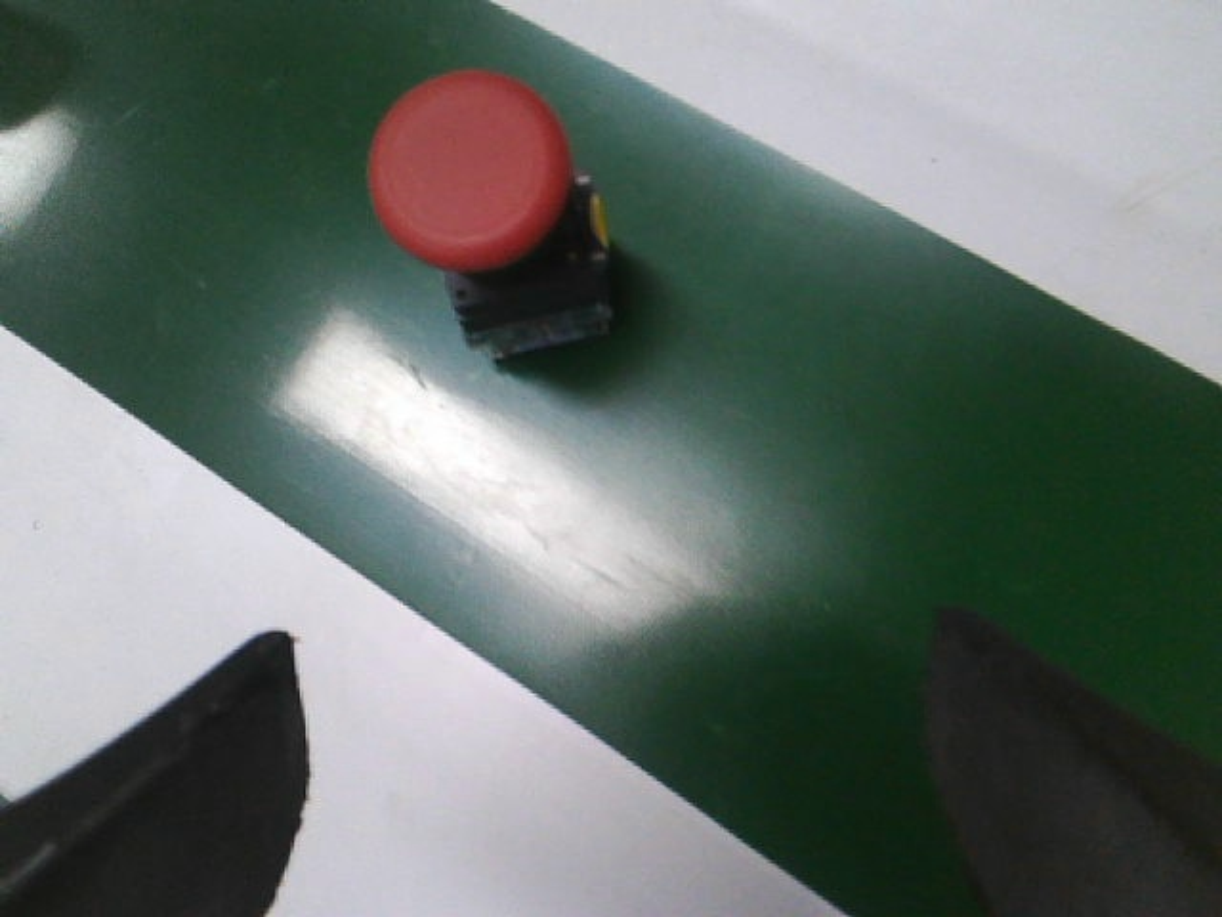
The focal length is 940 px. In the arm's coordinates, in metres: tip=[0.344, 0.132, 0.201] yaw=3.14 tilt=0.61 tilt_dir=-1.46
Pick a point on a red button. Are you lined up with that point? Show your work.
Red button: pixel (468, 157)
Spot straight below the gripper: (665, 683)
Gap right in the image ≈ -0.028 m
Gap up in the image ≈ 0.092 m
Image right, in the arm's axes = (cos(yaw), sin(yaw)) = (cos(3.14), sin(3.14)) = (-1.000, 0.002)
Image up, in the arm's axes = (-sin(yaw), cos(yaw)) = (-0.002, -1.000)
Move = gap right × image right + gap up × image up = -0.028 × (-1.000, 0.002) + 0.092 × (-0.002, -1.000) = (0.028, -0.092) m
Target = tip + move = (0.344, 0.132) + (0.028, -0.092) = (0.372, 0.040) m
Distance to move = √(0.028² + (-0.092)²) = 0.096 m
Lined up (within 0.02 m)? 0.096 ≥ 0.02, so no
